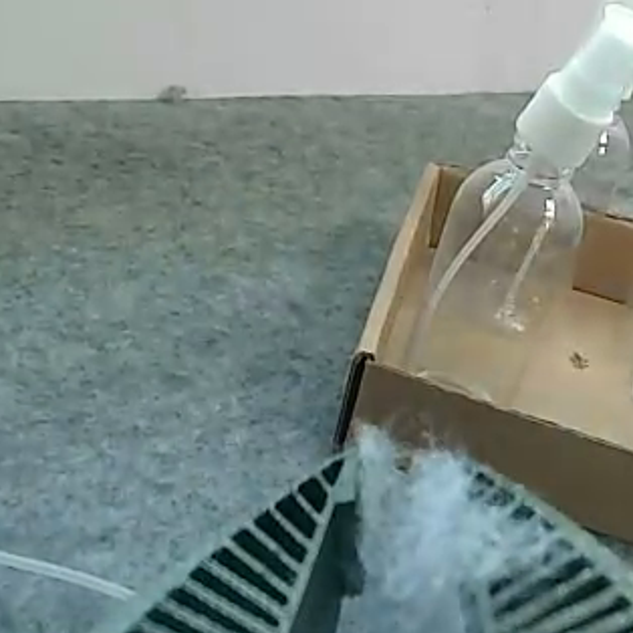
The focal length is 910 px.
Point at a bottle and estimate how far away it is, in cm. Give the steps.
Position in the image: (513, 224)
Endpoints: (473, 174), (581, 214)
Apparent span = sqrt((581 - 473)^2 + (214 - 174)^2) = 115 px
Actual span: about 3.5 cm
Distance from the camera = focal length * actual span / apparent span = 910 * 3.5 / 115 = 27.7 cm
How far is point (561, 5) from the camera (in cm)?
57.8
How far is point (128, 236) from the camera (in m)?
0.37
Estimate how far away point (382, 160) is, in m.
0.49
